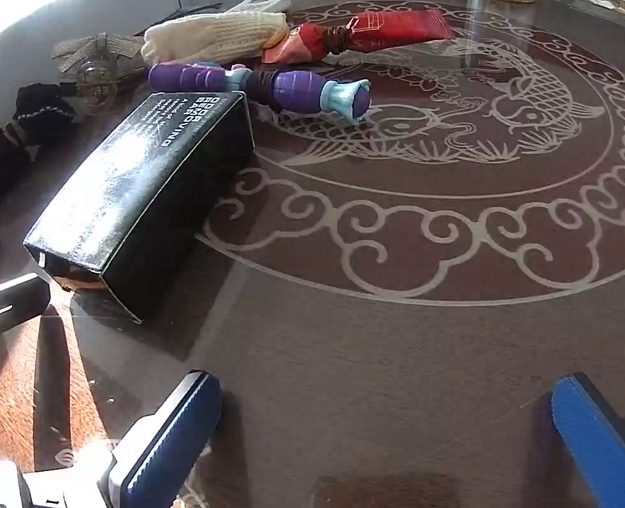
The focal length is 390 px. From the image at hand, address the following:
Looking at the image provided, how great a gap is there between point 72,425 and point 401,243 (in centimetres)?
14.3

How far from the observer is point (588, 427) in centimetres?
7.2

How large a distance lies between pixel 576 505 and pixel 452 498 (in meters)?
0.04

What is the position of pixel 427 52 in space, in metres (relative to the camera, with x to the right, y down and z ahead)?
(0.075, -0.142, 0.240)

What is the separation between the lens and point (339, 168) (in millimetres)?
172

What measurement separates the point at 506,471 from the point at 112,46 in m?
0.34

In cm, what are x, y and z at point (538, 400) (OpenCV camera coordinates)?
(6.7, 4.5, 9.9)

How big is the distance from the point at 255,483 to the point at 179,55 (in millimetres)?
246

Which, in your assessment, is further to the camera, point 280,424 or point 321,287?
point 321,287

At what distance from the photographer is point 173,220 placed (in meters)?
0.14

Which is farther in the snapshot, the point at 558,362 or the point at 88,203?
the point at 88,203

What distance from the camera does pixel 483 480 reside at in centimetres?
8.9

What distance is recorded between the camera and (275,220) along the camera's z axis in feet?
0.52

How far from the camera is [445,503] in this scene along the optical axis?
0.286 feet

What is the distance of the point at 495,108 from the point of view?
0.621 ft

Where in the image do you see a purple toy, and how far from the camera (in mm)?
(263, 83), 188 mm

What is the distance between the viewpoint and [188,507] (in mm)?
96

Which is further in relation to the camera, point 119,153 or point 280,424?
point 119,153

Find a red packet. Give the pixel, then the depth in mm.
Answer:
(378,32), 213 mm

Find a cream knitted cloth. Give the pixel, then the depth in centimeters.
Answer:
[215,35], 22.9 centimeters
